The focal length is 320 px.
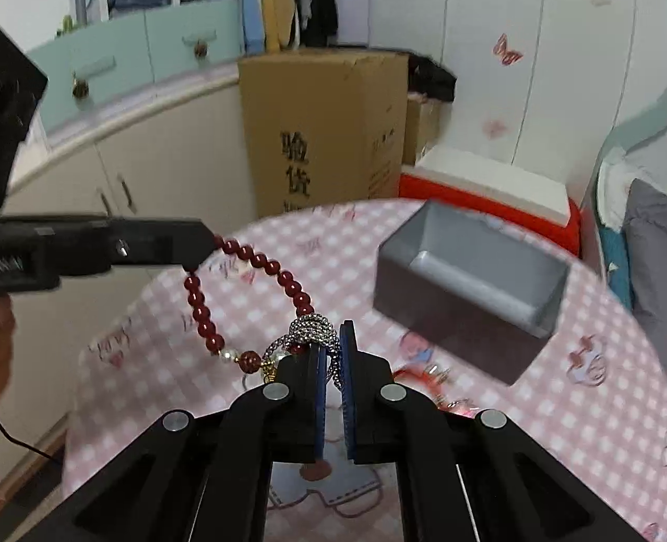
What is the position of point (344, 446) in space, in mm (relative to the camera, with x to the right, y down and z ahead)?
(7, 118, 194)

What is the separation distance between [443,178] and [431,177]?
0.047 metres

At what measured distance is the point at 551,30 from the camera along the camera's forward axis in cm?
74.4

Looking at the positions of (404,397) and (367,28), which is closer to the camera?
(404,397)

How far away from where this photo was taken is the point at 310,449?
0.226 feet

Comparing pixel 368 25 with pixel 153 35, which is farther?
pixel 368 25

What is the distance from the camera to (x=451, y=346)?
23.7cm

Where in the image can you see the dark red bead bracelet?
(206,322)

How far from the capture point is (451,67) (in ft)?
3.555

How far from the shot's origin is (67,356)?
0.680m

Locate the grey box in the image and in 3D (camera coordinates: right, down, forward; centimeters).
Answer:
(473, 275), at (13.7, 0.6, 29.8)

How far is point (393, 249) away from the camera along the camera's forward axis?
261 mm

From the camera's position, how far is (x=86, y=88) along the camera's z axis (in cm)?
55.2

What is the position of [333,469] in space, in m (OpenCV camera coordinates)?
(0.000, 0.130, 0.182)

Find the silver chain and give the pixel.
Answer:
(313, 330)

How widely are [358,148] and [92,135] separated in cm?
70.6

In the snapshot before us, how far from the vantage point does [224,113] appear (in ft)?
2.957

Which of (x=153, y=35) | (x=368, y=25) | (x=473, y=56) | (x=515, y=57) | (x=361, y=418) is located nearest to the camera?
(x=361, y=418)

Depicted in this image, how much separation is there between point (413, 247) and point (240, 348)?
0.593 feet

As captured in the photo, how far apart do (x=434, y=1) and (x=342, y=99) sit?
0.782 metres
